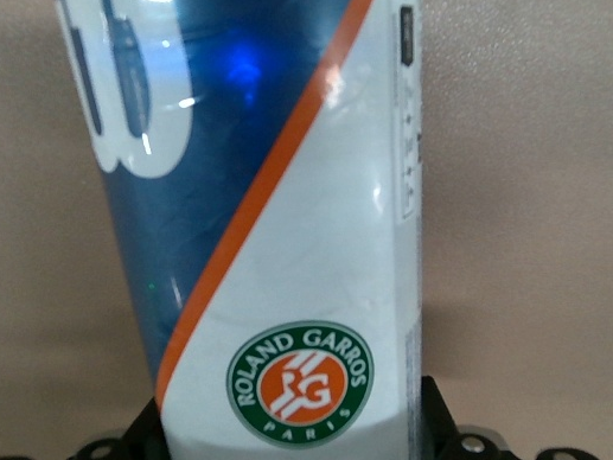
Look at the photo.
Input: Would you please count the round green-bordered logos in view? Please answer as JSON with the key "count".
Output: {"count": 1}
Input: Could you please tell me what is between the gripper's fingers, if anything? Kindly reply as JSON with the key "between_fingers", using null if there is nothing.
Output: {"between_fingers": "white and blue container with an orange stripe"}
Input: What depth does the camera see point (97, 286) at, in centimeters? Round it. Spell it out.
Output: seventeen centimetres
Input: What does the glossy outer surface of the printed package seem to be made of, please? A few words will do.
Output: Shiny plastic
Input: Estimate depth: the can at (275, 236). [centimeters] Round it. Spell it out.
Output: nine centimetres
Input: Where along the depth axis is point (324, 75), counting from the camera, in centimeters? Round it. Spell it out.
Output: eight centimetres
Input: Please report the distance between the lens and point (357, 269). [centimeters] Round it. Spell it out.
Output: nine centimetres
